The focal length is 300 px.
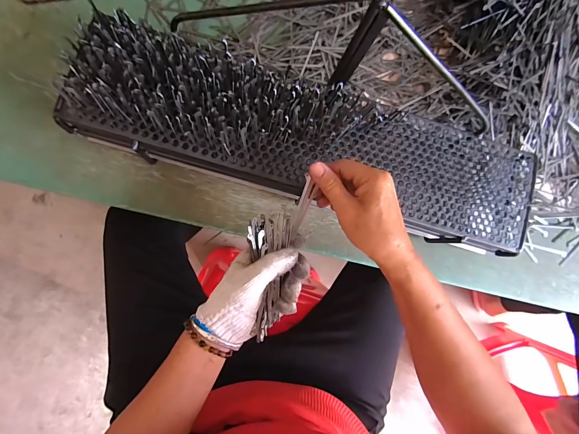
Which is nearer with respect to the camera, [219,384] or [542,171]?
[219,384]

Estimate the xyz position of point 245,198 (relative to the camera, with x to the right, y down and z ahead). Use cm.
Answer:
(-6.5, -2.7, 44.9)

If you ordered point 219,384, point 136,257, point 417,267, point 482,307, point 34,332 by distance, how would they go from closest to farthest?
point 417,267, point 219,384, point 136,257, point 34,332, point 482,307

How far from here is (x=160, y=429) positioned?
29.2cm

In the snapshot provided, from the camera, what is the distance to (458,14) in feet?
1.670

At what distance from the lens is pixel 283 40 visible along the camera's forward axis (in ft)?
1.602

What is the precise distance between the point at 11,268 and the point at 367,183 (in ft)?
3.878

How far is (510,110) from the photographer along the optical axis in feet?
1.610

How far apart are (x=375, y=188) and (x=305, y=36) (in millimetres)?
345

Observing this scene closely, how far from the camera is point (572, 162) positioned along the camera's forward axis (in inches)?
21.13

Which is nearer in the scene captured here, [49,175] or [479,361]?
[479,361]

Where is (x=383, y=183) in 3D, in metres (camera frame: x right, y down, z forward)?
(0.088, -0.031, 0.282)

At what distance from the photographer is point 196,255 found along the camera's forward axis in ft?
3.184

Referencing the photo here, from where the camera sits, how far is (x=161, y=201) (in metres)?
0.424

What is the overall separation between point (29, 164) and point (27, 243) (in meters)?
0.756

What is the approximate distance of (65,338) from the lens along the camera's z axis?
94.8 centimetres

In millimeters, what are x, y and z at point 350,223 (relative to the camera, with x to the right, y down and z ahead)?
(59, 6, 290)

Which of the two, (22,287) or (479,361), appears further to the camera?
(22,287)

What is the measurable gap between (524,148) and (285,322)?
51.8cm

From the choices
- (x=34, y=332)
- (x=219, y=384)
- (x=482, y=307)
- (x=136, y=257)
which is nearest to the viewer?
(x=219, y=384)

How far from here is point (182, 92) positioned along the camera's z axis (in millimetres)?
330

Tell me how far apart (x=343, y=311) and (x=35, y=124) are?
54.0cm

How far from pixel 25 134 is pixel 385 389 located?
2.167 feet
